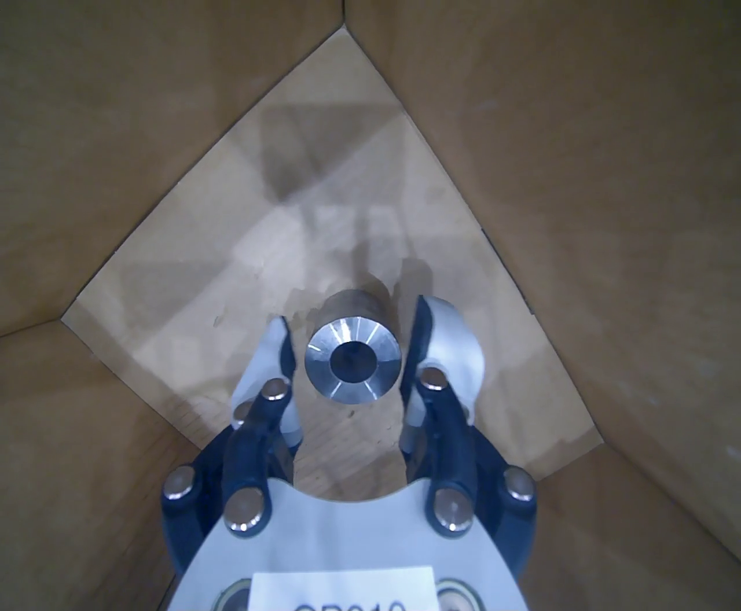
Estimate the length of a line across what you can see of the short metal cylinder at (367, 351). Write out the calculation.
Real size: about 3.6 cm
Opposite edges: (313, 333), (400, 363)
Apparent size = sqrt((400 - 313)^2 + (363 - 333)^2) = 92 px
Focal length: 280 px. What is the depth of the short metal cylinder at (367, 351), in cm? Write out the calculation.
Distance = focal length * real size / apparent size = 280 * 3.6 / 92 = 11.0 cm
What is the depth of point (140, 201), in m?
0.126
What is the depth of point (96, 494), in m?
0.124
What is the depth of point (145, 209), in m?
0.135
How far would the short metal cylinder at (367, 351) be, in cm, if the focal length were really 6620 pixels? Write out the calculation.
Distance = focal length * real size / apparent size = 6620 * 3.6 / 92 = 259.0 cm
